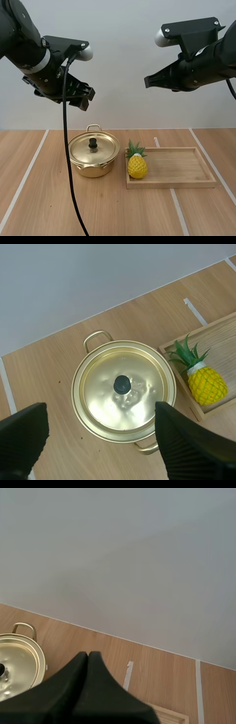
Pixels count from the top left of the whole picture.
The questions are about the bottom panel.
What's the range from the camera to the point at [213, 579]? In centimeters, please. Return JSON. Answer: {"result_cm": 31.8}
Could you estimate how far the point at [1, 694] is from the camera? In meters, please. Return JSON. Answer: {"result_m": 0.308}
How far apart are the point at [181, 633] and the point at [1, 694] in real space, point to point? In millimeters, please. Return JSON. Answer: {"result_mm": 374}
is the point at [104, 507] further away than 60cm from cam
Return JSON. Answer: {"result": false}
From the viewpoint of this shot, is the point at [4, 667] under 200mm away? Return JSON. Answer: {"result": false}
